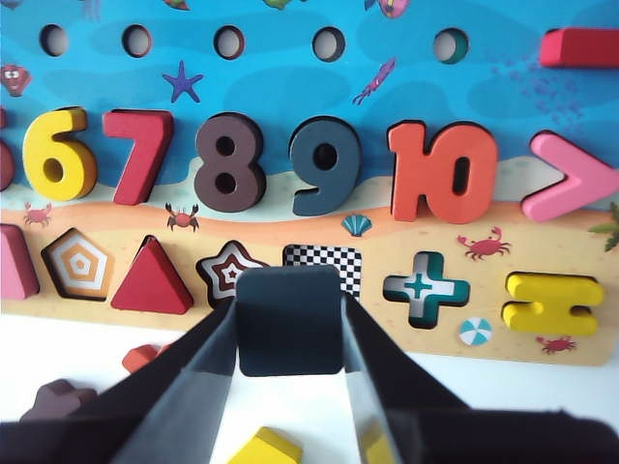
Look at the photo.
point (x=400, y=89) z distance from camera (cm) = 18
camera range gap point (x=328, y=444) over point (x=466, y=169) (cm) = 4
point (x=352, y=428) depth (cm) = 22
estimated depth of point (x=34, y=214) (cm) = 21
